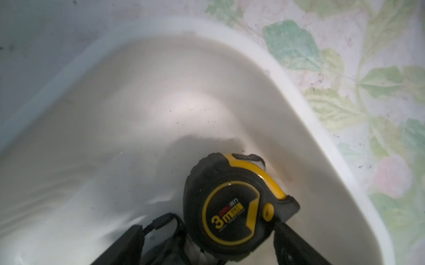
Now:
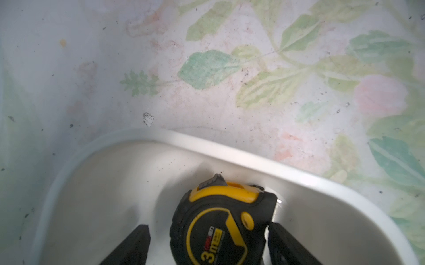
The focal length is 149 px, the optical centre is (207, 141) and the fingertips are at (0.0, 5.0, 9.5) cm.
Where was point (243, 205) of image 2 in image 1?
[272, 197]
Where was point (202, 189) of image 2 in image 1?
[243, 160]
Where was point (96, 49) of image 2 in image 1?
out of view
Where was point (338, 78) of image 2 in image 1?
[378, 142]
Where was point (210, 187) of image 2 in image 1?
[252, 163]
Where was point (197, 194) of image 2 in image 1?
[237, 163]
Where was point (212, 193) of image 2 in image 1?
[253, 171]
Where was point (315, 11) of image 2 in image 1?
[406, 73]
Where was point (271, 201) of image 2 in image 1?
[294, 208]
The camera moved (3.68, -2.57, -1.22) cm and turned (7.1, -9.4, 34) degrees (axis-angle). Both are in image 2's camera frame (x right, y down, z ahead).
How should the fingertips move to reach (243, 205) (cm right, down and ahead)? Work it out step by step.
Same point in image 1: (272, 197)
Lens distortion: small
Corrected for the turn = (272, 197) rotated by (-7.1, 9.4, -34) degrees = (336, 164)
Parallax in x = 336 − 243 = 93 px
Pixels from centre = 336 − 207 = 129 px
Depth = (focal length × move right − pixels from centre × move ahead) / parallax = (149 × 3.68 − 129 × (-1.22)) / 93 = (548.32 − (-157.38)) / 93 = 705.7 / 93 = 7.6 cm
Right of the camera ≈ 1.8 cm
Down from the camera ≈ 3.0 cm
From the fingertips = (right, down, depth) − fingertips = (1.8, 3.0, 7.6) − (0.0, 5.0, 9.5) = (1.8, -2.0, -1.9) cm
Is that point where the fingertips would close? no
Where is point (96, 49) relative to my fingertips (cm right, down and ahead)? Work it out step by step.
Same point in image 1: out of view, so can't triangulate
Depth ≈ 13.2 cm
Right of the camera ≈ -9.9 cm
Down from the camera ≈ -7.7 cm
From the fingertips = (right, down, depth) − fingertips = (-9.9, -7.7, 13.2) − (0.0, 5.0, 9.5) = (-9.9, -12.7, 3.7) cm
Is that point where the fingertips would close? no
